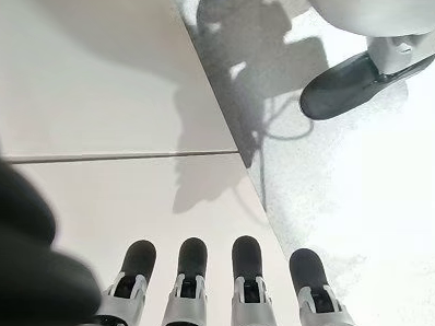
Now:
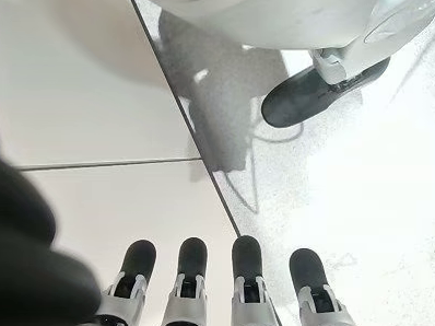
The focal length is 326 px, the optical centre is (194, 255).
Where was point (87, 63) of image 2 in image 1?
[135, 53]
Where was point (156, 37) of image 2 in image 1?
[195, 28]
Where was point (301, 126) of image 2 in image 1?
[340, 118]
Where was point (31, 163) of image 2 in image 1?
[93, 153]
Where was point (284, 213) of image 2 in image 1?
[320, 209]
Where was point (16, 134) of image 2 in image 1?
[79, 123]
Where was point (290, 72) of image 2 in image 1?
[330, 63]
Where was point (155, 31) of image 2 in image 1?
[195, 21]
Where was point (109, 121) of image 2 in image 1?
[157, 113]
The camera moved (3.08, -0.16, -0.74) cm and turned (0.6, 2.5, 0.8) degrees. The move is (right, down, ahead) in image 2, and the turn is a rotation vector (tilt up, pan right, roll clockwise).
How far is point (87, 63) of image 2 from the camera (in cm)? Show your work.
Same point in image 1: (135, 53)
Lens distortion: small
With the camera's turn undone = (135, 53) rotated by (-0.6, -2.5, -0.8) degrees = (118, 57)
Disparity in x = 118 - 87 = 31 px
Pixels from centre = 118 - 194 = -76 px
Depth = (focal length · move right - pixels from centre · move ahead) / disparity = (326 · 3.08 - (-76) · (-0.74)) / 31 = (1004.08 - 56.24) / 31 = 947.84 / 31 = 30.6 cm
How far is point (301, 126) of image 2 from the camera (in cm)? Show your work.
Same point in image 1: (340, 118)
Lens distortion: small
With the camera's turn undone = (340, 118) rotated by (-0.6, -2.5, -0.8) degrees = (321, 123)
Disparity in x = 321 - 301 = 20 px
Pixels from centre = 321 - 194 = 127 px
Depth = (focal length · move right - pixels from centre · move ahead) / disparity = (326 · 3.08 - 127 · (-0.74)) / 20 = (1004.08 - (-93.98)) / 20 = 1098.06 / 20 = 54.9 cm
